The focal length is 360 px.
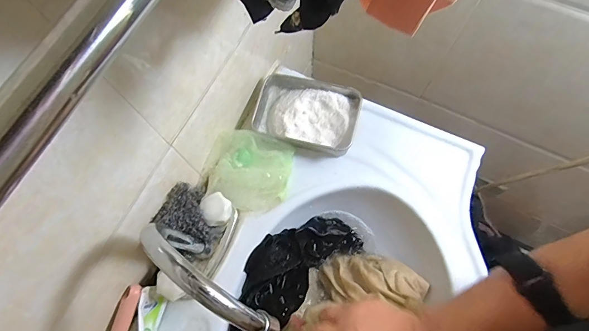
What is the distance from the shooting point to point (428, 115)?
757 mm

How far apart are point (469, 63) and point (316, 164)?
311 mm

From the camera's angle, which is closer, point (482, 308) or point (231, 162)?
point (482, 308)

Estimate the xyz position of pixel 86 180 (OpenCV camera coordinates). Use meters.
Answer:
(-0.168, 0.012, 0.291)

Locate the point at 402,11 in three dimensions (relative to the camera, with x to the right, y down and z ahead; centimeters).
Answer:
(5.8, -8.2, 19.2)

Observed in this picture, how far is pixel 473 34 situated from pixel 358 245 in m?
0.36

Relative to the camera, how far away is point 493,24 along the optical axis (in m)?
0.50

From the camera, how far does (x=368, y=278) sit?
1.590ft

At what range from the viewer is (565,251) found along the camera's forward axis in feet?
1.00

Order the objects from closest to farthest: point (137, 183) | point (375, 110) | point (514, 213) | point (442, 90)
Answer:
1. point (137, 183)
2. point (375, 110)
3. point (442, 90)
4. point (514, 213)

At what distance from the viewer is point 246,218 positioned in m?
0.52

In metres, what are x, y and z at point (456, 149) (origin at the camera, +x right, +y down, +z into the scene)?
(0.235, -0.023, 0.522)

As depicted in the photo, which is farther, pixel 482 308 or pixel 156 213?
pixel 156 213

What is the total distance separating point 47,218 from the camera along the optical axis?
0.27 m

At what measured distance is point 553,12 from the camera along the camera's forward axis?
1.504ft

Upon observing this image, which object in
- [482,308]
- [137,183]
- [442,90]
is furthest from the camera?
[442,90]

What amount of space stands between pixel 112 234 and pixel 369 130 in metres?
0.37

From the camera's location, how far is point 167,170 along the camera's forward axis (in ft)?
1.35

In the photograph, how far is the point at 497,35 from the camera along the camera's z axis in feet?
1.69

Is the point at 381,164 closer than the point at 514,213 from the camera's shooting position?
Yes

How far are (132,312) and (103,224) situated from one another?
150mm

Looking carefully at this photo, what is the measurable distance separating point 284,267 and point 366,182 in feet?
0.55

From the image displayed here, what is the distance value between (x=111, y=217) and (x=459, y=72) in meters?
0.58
